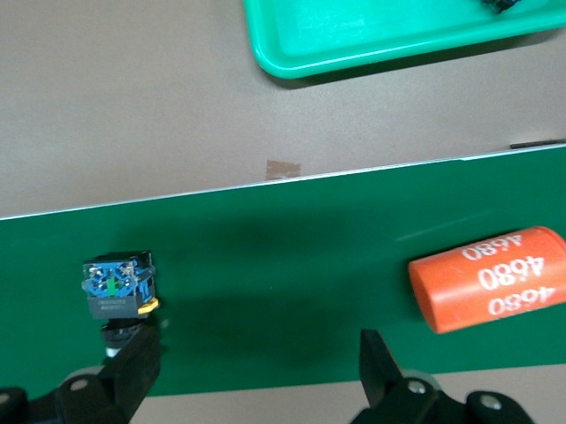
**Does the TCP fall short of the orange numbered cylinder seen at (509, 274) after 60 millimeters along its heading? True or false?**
false

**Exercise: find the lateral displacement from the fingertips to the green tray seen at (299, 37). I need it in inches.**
0.9 inches right.

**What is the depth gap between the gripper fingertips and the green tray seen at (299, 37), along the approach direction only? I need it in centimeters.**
Estimated 13.6 centimeters.

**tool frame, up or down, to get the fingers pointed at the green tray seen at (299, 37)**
The gripper should go up.

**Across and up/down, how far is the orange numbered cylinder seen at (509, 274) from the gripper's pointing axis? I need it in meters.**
It's 0.141 meters right and 0.021 meters up.

